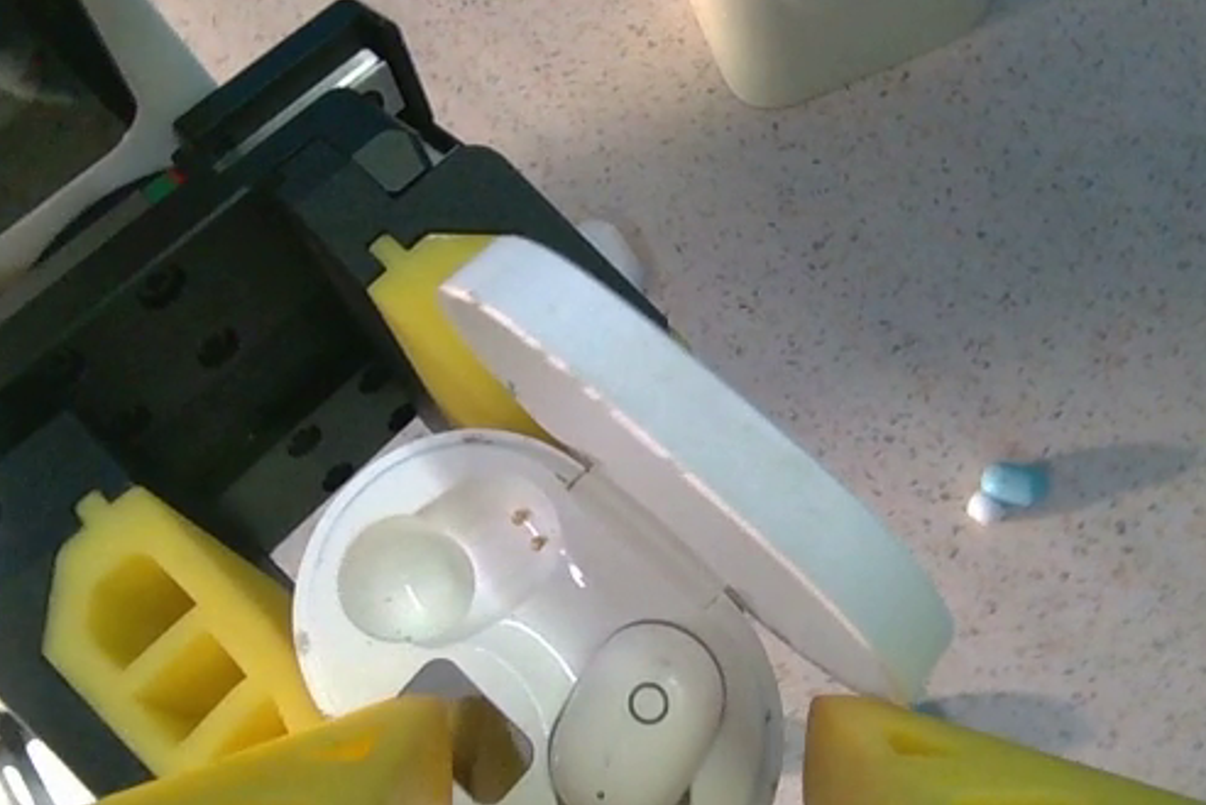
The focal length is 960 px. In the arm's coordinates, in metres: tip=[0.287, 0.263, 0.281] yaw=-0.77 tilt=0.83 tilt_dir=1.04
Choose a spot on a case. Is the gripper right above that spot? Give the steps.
Case: pixel (524, 634)
Where the gripper would land: (636, 744)
Gap right in the image ~ -0.011 m
Gap up in the image ~ 0.011 m
Image right, in the arm's axes = (cos(yaw), sin(yaw)) = (cos(-0.77), sin(-0.77)) = (0.718, -0.696)
Image up, in the arm's axes = (-sin(yaw), cos(yaw)) = (0.696, 0.718)
Move = gap right * image right + gap up * image up = -0.011 * (0.718, -0.696) + 0.011 * (0.696, 0.718) = (0.000, 0.016) m
Target = tip + move = (0.287, 0.263) + (0.000, 0.016) = (0.287, 0.279) m
Distance to move = sqrt(0.000**2 + 0.016**2) = 0.016 m
Lined up (within 0.02 m)? 0.016 < 0.02, so yes
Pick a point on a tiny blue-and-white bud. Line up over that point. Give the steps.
Tiny blue-and-white bud: pixel (1011, 490)
Where the gripper would land: (636, 744)
Gap right in the image ~ 0.073 m
Gap up in the image ~ 0.079 m
Image right, in the arm's axes = (cos(yaw), sin(yaw)) = (cos(-0.77), sin(-0.77)) = (0.718, -0.696)
Image up, in the arm's axes = (-sin(yaw), cos(yaw)) = (0.696, 0.718)
Move = gap right * image right + gap up * image up = 0.073 * (0.718, -0.696) + 0.079 * (0.696, 0.718) = (0.107, 0.006) m
Target = tip + move = (0.287, 0.263) + (0.107, 0.006) = (0.394, 0.269) m
Distance to move = sqrt(0.107**2 + 0.006**2) = 0.107 m
Lined up already (within 0.02 m)? 0.107 >= 0.02, so no
